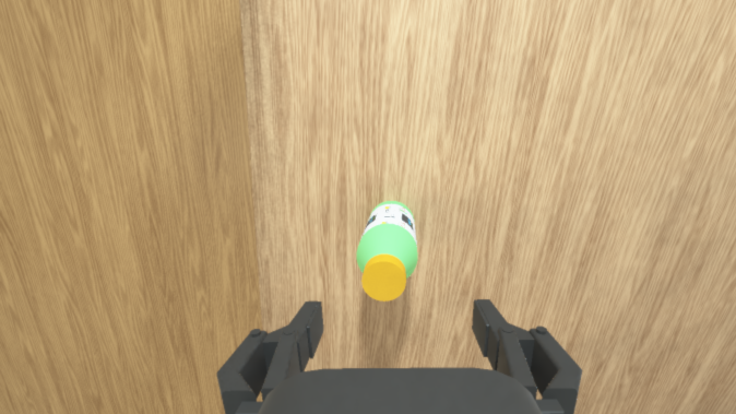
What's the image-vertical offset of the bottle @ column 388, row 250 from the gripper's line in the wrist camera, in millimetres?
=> Up 18mm
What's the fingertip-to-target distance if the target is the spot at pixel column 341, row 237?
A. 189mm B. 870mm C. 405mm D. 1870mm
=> A
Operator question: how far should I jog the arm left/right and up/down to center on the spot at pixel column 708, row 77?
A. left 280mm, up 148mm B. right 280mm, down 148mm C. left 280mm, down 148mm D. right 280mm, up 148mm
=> D
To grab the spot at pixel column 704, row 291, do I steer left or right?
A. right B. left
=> A
